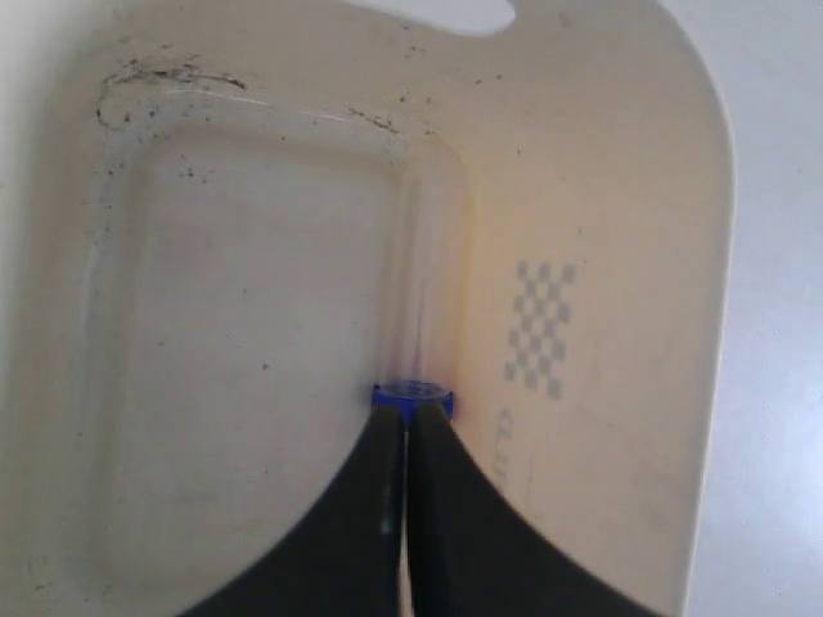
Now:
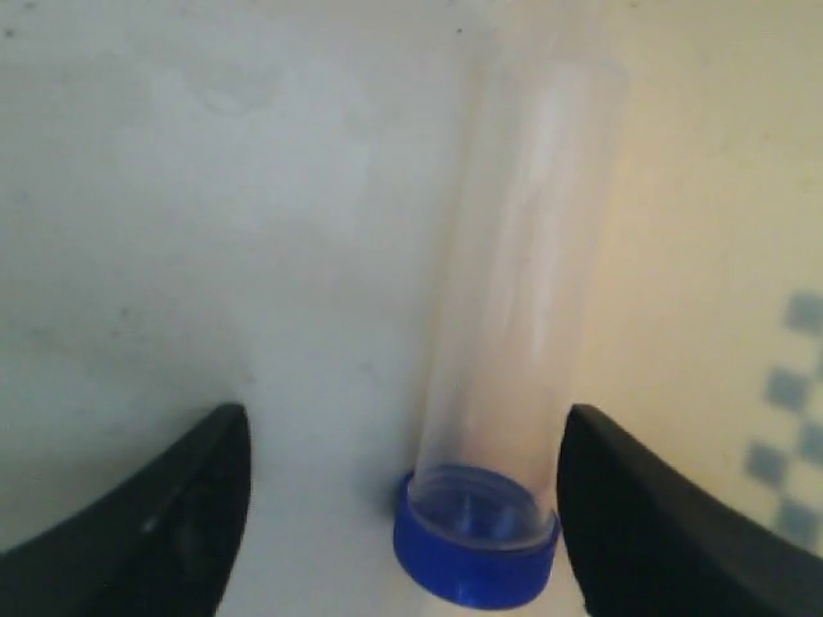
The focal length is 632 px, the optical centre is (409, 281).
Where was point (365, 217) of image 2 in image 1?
[347, 258]
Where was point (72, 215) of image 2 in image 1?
[239, 258]
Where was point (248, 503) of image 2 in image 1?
on the gripper
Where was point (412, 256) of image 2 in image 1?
[368, 274]
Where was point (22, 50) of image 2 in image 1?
[227, 204]
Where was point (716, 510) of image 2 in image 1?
on the gripper
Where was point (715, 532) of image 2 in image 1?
on the gripper
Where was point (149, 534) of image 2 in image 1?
on the gripper
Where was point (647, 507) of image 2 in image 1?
on the gripper
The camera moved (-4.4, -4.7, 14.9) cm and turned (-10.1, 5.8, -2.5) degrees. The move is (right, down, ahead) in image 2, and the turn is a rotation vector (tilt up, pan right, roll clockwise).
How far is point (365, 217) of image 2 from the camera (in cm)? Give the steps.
In image 1: (347, 258)
Lens distortion: small
Corrected for the turn = (347, 258) rotated by (10.1, -5.8, 2.5) degrees = (283, 139)
Parallax in x = 283 − 365 = -82 px
Pixels from centre = 283 − 409 = -126 px
Depth = (focal length × move right − pixels from centre × move ahead) / parallax = (632 × (-4.4) − (-126) × 14.9) / (-82) = (-2780.8 − (-1877.4)) / (-82) = -903.4 / (-82) = 11.0 cm
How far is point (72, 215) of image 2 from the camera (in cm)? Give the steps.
In image 1: (239, 258)
Lens distortion: small
Corrected for the turn = (239, 258) rotated by (10.1, -5.8, 2.5) degrees = (167, 132)
Parallax in x = 167 − 72 = 95 px
Pixels from centre = 167 − 409 = -242 px
Depth = (focal length × move right − pixels from centre × move ahead) / parallax = (632 × (-4.4) − (-242) × 14.9) / 95 = (-2780.8 − (-3605.8)) / 95 = 825 / 95 = 8.7 cm
